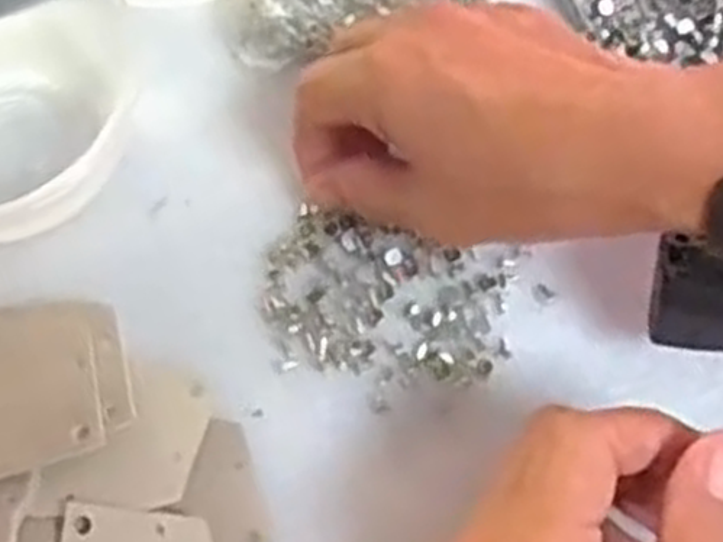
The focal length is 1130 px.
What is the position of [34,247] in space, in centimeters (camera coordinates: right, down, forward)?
(-11.5, -0.8, 39.5)

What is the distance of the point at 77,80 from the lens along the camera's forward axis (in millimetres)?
424

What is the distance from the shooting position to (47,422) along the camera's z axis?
0.352 meters

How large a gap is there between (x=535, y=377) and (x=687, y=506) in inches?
3.55

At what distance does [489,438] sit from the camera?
363 mm

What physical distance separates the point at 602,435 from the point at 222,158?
0.589ft

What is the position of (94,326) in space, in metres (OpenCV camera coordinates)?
(-0.086, 0.018, 0.364)

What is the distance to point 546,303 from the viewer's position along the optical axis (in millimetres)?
383

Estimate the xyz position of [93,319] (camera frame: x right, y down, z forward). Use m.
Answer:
(-0.087, 0.016, 0.365)

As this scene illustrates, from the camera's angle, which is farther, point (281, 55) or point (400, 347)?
point (281, 55)

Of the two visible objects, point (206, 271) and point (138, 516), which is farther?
point (206, 271)

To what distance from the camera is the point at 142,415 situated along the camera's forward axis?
0.353 m

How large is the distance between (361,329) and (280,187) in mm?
62

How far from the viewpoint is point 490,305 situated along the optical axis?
382 millimetres

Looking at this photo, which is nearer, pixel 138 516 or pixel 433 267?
pixel 138 516

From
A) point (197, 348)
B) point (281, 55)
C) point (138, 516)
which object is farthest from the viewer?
point (281, 55)

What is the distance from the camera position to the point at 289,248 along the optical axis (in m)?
0.393

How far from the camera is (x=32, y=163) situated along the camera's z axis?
0.415 metres

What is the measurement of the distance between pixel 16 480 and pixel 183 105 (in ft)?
0.486

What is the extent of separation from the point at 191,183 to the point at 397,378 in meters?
0.103

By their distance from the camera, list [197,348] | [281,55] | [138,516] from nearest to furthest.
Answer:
[138,516] < [197,348] < [281,55]

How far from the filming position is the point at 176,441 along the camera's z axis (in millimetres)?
356

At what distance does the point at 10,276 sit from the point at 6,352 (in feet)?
0.116
